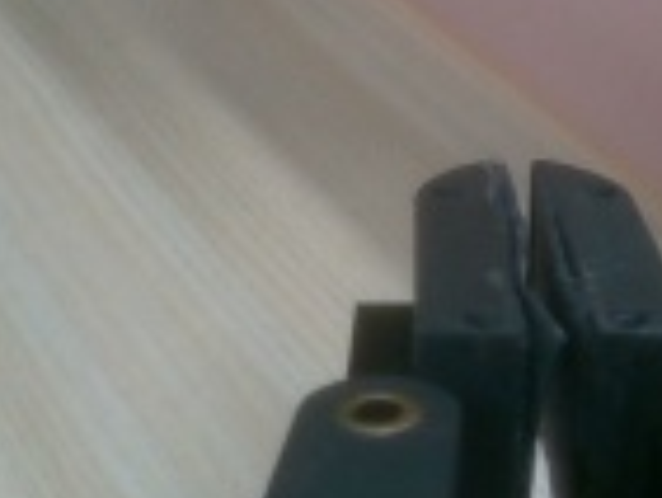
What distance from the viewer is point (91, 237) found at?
195 millimetres

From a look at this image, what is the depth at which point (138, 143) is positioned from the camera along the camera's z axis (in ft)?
0.675

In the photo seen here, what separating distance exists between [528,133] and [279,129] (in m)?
0.049

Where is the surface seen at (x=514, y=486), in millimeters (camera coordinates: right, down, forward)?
(14, 18, 78)

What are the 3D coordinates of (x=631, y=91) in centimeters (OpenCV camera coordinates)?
(4.8, -2.5, 15.7)

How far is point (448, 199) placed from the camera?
0.098m

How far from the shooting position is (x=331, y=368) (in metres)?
0.171

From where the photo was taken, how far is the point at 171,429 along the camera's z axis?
170 millimetres

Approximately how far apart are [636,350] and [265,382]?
0.104 metres

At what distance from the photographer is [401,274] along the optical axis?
0.178 m

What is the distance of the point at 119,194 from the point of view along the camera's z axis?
7.86 inches

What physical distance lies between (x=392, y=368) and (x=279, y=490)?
0.068ft

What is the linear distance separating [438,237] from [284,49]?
0.427ft

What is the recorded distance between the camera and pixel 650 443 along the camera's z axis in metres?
0.074

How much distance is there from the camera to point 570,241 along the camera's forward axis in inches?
3.47

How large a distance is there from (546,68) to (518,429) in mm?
110

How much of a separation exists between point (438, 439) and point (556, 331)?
2.0cm

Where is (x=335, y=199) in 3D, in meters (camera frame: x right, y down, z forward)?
(0.001, -0.009, 0.189)
